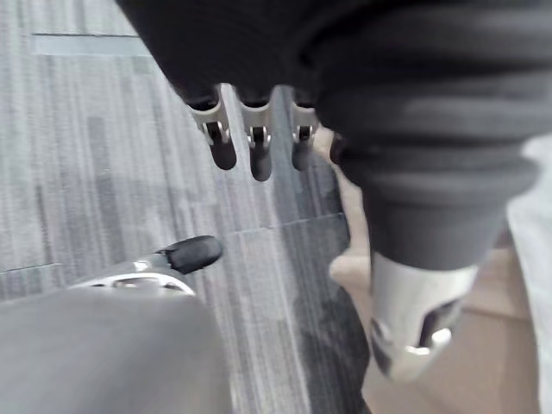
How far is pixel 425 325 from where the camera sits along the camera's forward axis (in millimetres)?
69

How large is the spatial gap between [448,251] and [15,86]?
77.4 cm

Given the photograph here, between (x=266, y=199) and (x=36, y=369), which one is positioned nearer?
(x=36, y=369)

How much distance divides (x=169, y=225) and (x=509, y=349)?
0.559 metres

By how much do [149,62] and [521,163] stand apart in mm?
727

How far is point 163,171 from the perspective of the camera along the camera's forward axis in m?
0.568

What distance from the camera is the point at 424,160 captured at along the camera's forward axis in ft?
0.167

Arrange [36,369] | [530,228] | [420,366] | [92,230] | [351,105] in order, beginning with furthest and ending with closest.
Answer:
[92,230] → [530,228] → [36,369] → [420,366] → [351,105]

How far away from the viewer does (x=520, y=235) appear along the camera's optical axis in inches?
8.47

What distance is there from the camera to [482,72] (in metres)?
0.042

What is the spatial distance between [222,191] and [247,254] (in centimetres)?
15.8

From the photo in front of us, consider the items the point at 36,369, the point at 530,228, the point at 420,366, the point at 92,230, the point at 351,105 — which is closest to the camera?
the point at 351,105

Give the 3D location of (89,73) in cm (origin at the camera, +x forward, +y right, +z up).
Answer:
(55.3, -41.3, 29.8)

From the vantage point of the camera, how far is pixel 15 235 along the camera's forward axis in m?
0.478

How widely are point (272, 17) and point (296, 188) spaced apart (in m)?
0.594

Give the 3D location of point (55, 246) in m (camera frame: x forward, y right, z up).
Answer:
(0.494, -0.433, -0.061)

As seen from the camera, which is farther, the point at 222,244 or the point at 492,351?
the point at 222,244

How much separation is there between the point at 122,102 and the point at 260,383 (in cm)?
67.6

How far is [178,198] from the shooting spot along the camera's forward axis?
569 mm

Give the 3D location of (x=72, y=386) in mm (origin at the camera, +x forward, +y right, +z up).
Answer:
(122, -100, -82)

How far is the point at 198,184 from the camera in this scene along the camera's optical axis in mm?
585

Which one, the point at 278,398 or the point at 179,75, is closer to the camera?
the point at 179,75

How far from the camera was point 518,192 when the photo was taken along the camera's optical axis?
0.054 m
